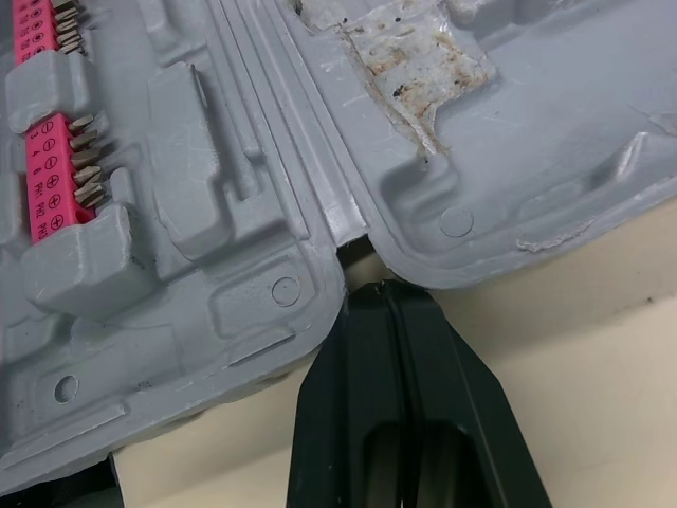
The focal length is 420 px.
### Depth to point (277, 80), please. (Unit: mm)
116

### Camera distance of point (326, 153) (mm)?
104

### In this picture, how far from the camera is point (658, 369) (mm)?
86

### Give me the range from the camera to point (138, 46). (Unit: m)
0.155

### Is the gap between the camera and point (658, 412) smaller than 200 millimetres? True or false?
true

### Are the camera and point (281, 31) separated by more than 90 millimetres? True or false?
true

